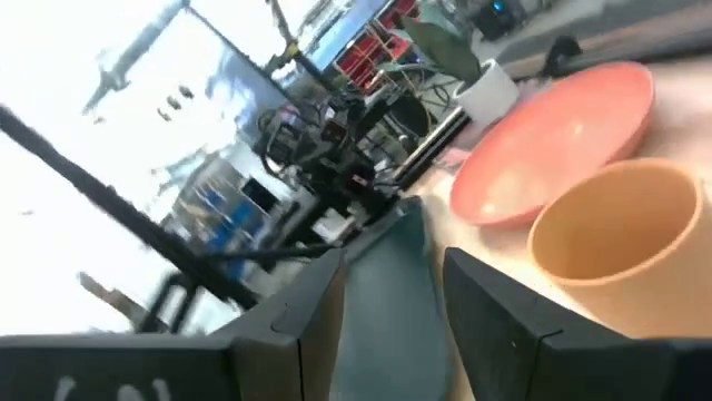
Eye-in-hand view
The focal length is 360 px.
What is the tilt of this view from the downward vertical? 77°
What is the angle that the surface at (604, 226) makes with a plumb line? 8°
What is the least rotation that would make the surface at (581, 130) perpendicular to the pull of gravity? 2°
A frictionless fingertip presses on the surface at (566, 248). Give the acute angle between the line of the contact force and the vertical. 81°
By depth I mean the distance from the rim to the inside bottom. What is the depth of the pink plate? 3.1 centimetres
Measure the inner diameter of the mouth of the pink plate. 23.3 centimetres
